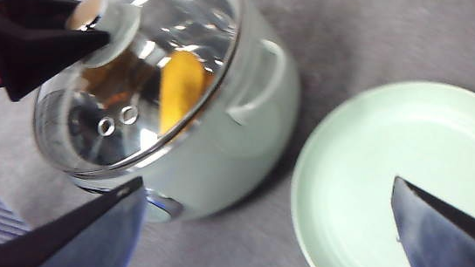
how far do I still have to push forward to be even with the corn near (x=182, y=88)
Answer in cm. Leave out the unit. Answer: 27.6
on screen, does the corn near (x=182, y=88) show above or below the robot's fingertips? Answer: above
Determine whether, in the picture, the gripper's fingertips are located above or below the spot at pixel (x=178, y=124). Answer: below
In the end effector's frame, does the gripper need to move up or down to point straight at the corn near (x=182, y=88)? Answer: down
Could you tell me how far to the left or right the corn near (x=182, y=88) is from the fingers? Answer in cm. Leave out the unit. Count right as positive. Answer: -9.1
